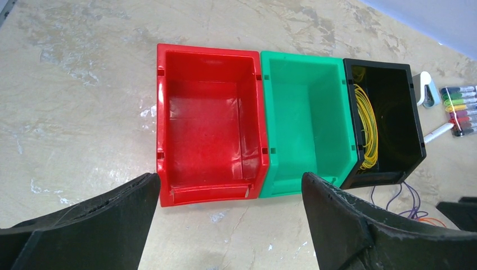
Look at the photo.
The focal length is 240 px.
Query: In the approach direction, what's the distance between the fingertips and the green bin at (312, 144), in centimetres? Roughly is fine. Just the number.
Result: 17
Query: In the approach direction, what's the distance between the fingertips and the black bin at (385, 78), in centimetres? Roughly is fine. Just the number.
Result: 25
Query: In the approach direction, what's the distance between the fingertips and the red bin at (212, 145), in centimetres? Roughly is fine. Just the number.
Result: 14
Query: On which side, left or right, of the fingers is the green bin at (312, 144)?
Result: right
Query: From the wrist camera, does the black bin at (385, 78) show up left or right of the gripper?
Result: right
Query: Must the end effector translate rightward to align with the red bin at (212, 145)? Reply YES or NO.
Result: NO
